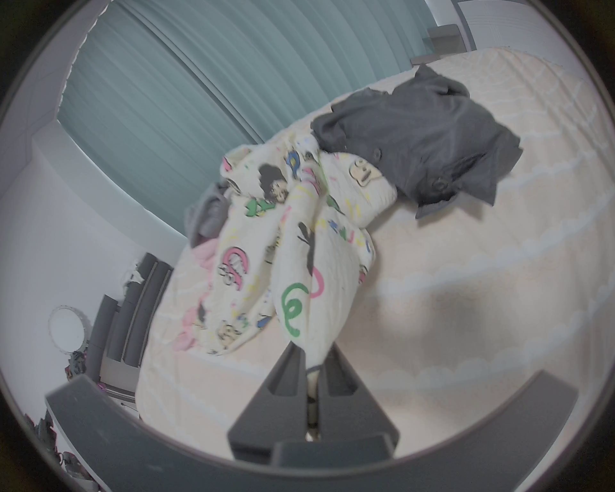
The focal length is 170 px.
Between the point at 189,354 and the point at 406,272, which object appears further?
the point at 189,354

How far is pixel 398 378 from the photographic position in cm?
8.7

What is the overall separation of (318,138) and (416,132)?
0.559 feet

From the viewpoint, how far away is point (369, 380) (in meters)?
0.096

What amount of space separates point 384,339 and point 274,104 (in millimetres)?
1414

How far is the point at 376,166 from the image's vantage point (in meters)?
0.142

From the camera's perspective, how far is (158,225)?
5.220 feet

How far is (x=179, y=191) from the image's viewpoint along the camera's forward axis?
1422 mm

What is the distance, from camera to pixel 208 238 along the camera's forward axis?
245 millimetres

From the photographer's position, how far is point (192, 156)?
3.883 ft

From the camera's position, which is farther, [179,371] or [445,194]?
[179,371]

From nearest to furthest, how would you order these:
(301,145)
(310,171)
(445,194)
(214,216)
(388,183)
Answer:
(445,194) → (388,183) → (310,171) → (301,145) → (214,216)

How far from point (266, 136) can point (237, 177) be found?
123.3cm

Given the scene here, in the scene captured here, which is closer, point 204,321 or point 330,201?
point 330,201

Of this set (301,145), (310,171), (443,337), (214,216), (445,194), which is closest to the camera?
(443,337)

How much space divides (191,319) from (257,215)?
0.661 ft

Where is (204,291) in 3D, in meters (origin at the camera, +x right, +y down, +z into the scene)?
(-0.213, 0.095, 0.304)

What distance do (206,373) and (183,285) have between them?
1.076 feet

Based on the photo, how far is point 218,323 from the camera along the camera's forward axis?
6.96 inches

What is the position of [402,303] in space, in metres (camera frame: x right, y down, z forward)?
(0.075, 0.045, 0.115)

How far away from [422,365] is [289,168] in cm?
22.4

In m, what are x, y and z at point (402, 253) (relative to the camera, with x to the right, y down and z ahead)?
(0.086, 0.007, 0.136)

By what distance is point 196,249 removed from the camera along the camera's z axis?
24.7 centimetres
